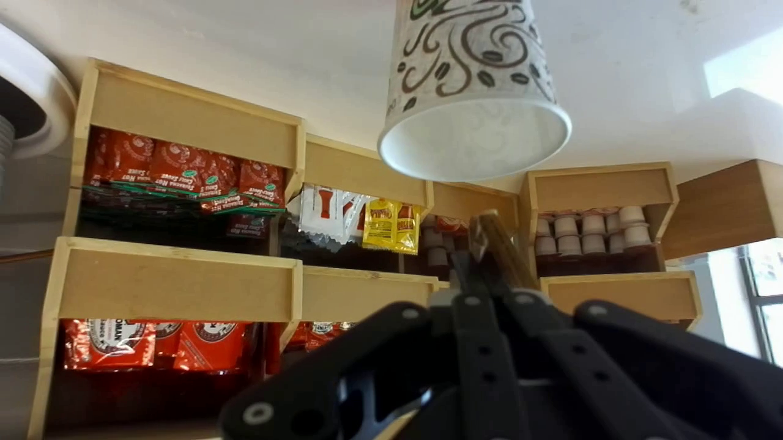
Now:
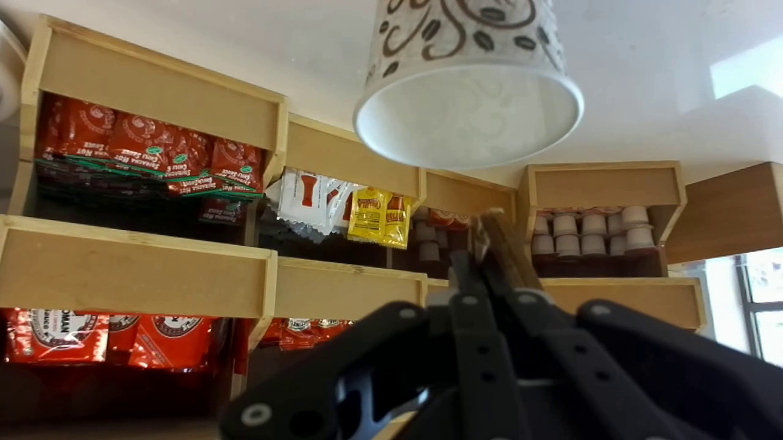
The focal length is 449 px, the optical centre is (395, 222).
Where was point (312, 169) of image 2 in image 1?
[328, 184]
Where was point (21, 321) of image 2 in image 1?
[80, 331]
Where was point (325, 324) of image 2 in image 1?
[346, 326]
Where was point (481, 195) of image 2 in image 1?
[485, 201]
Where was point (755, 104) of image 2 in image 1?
[739, 106]
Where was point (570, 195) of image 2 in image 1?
[569, 198]
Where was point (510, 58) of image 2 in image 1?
[508, 92]
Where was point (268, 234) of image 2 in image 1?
[287, 246]
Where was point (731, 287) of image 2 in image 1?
[736, 280]
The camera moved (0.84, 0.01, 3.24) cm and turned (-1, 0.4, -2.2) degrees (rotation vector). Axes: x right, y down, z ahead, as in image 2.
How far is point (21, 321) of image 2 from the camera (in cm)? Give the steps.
In image 1: (80, 331)
Lens distortion: small
Corrected for the turn = (80, 331) rotated by (1, -0.4, 2.2) degrees = (73, 311)
Disparity in x = 73 − 21 = 52 px
Pixels from centre = 73 − 395 = -322 px
Depth = (focal length × move right − pixels from centre × move ahead) / disparity = (449 × 0.84 − (-322) × 3.24) / 52 = (377.16 − (-1043.28)) / 52 = 1420.44 / 52 = 27.3 cm
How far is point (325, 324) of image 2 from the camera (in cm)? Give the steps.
In image 1: (346, 326)
Lens distortion: small
Corrected for the turn = (346, 326) rotated by (1, -0.4, 2.2) degrees = (339, 316)
Disparity in x = 339 − 325 = 14 px
Pixels from centre = 339 − 395 = -56 px
Depth = (focal length × move right − pixels from centre × move ahead) / disparity = (449 × 0.84 − (-56) × 3.24) / 14 = (377.16 − (-181.44)) / 14 = 558.6 / 14 = 39.9 cm
